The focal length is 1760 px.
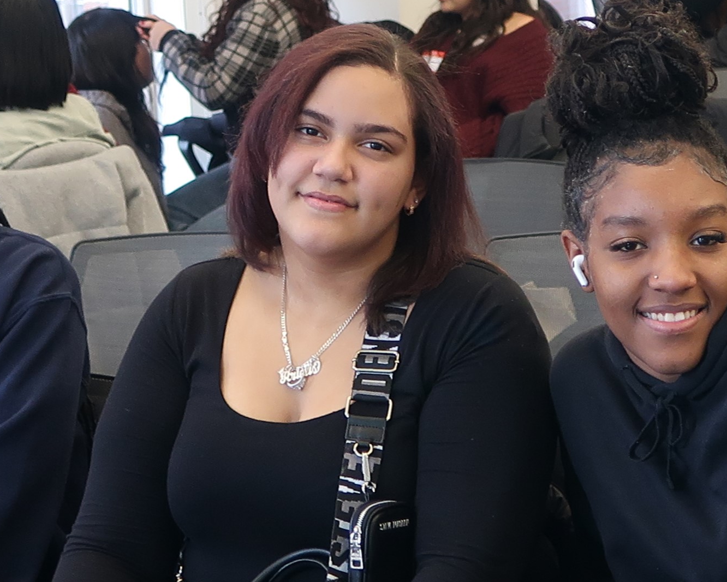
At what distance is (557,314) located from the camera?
8.93 feet

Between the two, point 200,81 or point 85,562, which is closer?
point 85,562

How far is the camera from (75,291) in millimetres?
2239

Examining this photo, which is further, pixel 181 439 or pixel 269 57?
pixel 269 57

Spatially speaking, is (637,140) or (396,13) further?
(396,13)

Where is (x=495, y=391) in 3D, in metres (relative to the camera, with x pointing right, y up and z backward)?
(0.14, -0.11, -1.93)

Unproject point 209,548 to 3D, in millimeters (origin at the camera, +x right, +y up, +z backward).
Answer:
(-175, -295, -2002)

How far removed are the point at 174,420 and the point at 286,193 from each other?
0.96 ft

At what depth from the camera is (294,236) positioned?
79.8 inches

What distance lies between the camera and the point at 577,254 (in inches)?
74.9

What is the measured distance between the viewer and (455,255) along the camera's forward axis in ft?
6.73

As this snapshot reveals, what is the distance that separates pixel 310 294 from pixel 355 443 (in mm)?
237

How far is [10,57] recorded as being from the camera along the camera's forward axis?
3.75 meters

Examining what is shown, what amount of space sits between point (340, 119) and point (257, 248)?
0.21 meters

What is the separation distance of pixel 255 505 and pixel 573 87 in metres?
0.56

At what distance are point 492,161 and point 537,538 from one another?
1556 millimetres

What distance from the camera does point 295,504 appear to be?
6.34 ft

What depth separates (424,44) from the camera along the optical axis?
16.6 ft

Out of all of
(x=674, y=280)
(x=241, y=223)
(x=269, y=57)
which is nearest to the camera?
(x=674, y=280)

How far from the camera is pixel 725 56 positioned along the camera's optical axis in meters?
5.23

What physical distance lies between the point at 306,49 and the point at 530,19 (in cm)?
302

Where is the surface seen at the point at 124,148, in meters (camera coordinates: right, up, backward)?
(-0.54, 0.32, -3.95)

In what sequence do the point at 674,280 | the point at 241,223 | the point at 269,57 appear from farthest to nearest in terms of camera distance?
the point at 269,57 → the point at 241,223 → the point at 674,280
